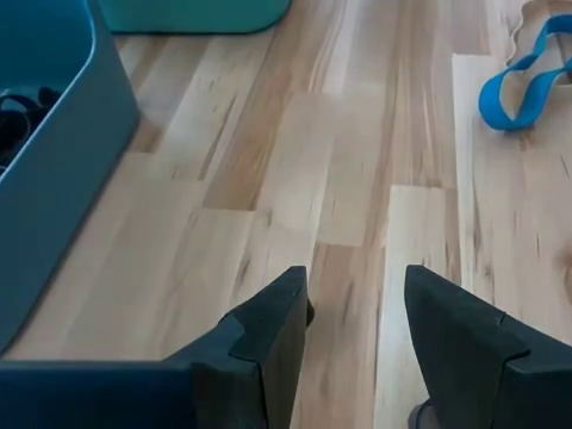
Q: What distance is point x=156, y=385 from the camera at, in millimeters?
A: 36mm from the camera.
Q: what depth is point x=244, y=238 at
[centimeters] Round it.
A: About 25cm from the camera.
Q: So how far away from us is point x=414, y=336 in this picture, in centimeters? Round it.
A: 9cm from the camera.
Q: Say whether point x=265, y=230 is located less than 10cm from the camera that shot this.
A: No.
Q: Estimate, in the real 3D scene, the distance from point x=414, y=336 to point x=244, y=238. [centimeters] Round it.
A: Estimated: 17cm.
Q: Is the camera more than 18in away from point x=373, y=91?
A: No.
